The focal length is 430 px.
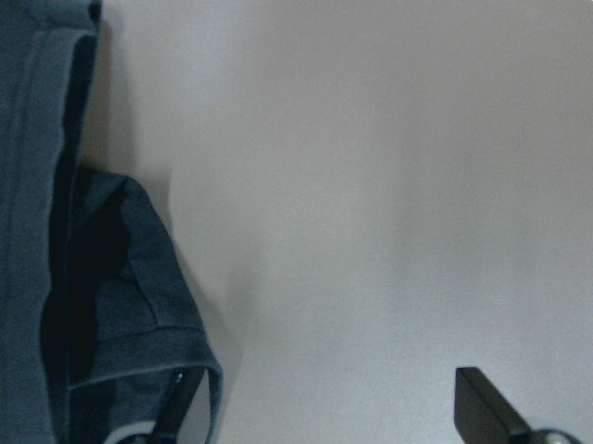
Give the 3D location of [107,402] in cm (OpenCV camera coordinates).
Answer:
(-7.8, 7.5, 17.5)

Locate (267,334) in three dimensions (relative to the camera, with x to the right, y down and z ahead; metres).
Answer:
(-0.014, 0.053, 0.198)

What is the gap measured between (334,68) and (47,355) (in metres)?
0.19

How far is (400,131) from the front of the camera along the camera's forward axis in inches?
9.05

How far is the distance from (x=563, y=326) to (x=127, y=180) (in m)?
0.23

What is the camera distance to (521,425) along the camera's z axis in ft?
0.34

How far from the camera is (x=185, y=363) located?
170mm

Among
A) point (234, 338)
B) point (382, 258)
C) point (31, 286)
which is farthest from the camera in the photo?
point (382, 258)

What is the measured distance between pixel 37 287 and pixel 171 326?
5.1 centimetres

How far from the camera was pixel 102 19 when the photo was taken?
0.20 m

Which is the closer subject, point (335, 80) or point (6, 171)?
point (6, 171)

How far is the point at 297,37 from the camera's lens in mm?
228

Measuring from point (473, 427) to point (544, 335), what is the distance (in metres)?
0.13

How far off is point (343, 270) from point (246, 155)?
7.4 cm

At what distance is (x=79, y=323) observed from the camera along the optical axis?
16.9 centimetres

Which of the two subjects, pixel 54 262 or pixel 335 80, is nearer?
pixel 54 262

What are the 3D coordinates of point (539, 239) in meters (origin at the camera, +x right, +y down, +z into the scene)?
(0.130, 0.010, 0.231)

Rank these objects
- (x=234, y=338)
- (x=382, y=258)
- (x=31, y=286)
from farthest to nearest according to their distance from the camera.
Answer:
(x=382, y=258) → (x=234, y=338) → (x=31, y=286)

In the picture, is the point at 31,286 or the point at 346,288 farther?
the point at 346,288

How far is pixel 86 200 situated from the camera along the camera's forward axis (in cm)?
18.0

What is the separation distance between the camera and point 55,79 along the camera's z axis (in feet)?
0.57

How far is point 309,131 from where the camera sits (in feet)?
0.72

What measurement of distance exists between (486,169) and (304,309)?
125 mm
